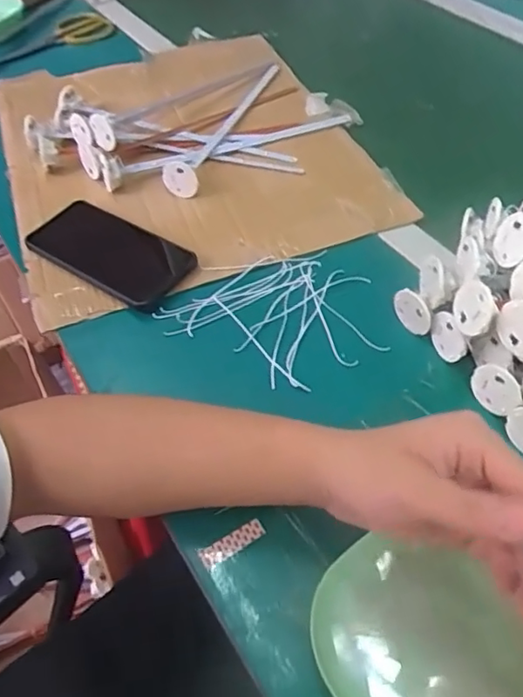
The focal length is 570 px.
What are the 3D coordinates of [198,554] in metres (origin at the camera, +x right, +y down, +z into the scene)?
(-0.041, 0.133, 0.371)

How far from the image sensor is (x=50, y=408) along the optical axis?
38.2cm

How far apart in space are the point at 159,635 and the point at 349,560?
35.4cm

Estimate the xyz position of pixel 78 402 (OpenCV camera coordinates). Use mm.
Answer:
(-122, 36, 381)

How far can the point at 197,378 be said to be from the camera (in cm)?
47.0

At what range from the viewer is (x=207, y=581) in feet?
1.19

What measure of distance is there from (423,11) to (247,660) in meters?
0.99

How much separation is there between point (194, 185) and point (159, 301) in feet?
0.53

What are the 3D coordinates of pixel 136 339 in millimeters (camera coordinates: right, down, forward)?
(-108, -8, 493)

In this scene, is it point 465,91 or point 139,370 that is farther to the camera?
point 465,91

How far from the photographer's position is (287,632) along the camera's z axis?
34.2 centimetres

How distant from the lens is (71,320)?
0.52 metres

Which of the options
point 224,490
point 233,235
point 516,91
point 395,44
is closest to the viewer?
point 224,490

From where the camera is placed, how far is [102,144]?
64.8 centimetres

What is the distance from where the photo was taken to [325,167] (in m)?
0.62

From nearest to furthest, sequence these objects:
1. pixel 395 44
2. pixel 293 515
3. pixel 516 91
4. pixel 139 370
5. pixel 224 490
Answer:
1. pixel 224 490
2. pixel 293 515
3. pixel 139 370
4. pixel 516 91
5. pixel 395 44

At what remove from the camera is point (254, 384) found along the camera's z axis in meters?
0.46

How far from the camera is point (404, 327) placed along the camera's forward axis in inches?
18.65

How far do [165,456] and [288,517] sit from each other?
0.324 feet

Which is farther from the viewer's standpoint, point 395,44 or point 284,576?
point 395,44

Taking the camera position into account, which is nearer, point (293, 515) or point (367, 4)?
point (293, 515)

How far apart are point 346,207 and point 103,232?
0.25 m

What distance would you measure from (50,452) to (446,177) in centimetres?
61.6
